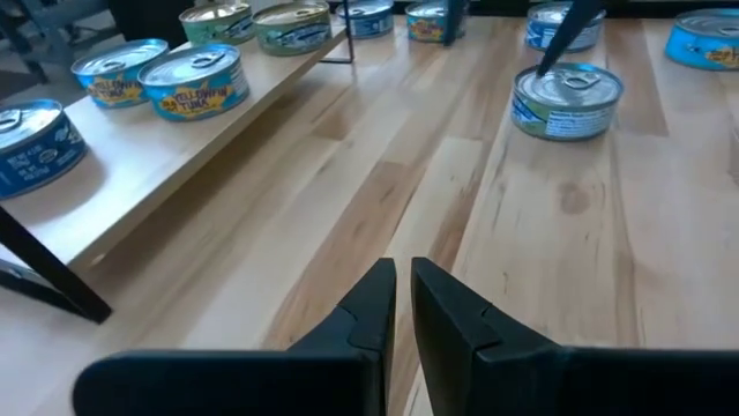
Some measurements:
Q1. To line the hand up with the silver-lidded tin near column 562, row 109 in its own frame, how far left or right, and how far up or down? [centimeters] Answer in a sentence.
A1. It's 14.1 centimeters to the right and 3.1 centimeters up in the gripper's frame.

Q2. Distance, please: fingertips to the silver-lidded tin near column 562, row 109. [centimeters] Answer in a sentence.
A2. The silver-lidded tin near column 562, row 109 is located 25.5 centimeters from the end effector's fingertips.

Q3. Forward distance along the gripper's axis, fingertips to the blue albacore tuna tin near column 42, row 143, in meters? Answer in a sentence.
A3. In the pointing direction, the distance still to close between the jaws and the blue albacore tuna tin near column 42, row 143 is 0.158 meters.

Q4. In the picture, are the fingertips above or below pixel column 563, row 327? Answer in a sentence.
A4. The fingertips appear above pixel column 563, row 327 in the picture.

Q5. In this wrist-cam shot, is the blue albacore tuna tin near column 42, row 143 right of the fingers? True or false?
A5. false

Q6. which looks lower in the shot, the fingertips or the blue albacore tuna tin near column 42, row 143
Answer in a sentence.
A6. The fingertips are lower in the shot.

